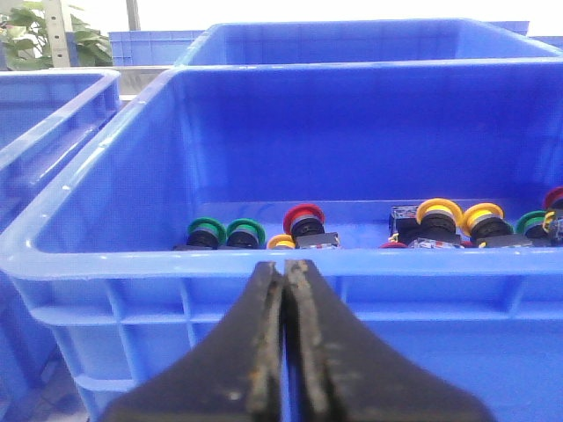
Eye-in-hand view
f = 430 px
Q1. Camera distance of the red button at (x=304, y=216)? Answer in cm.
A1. 38.5

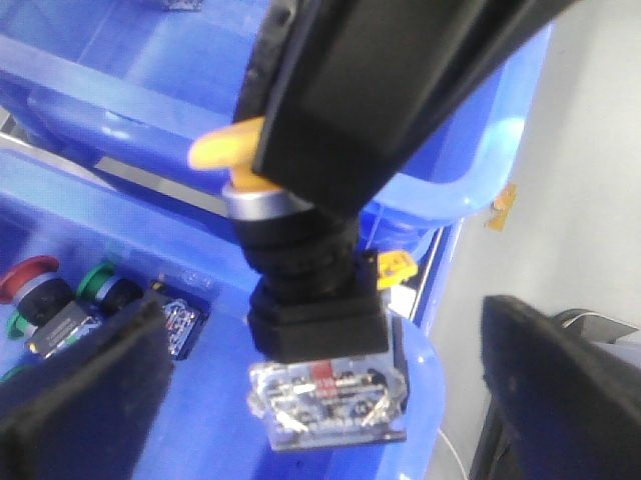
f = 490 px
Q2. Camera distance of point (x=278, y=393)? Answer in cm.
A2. 13.2

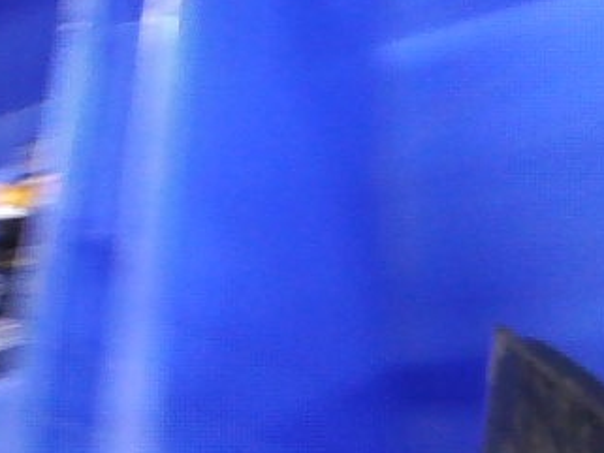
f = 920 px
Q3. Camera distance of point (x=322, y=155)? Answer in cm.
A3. 40.9

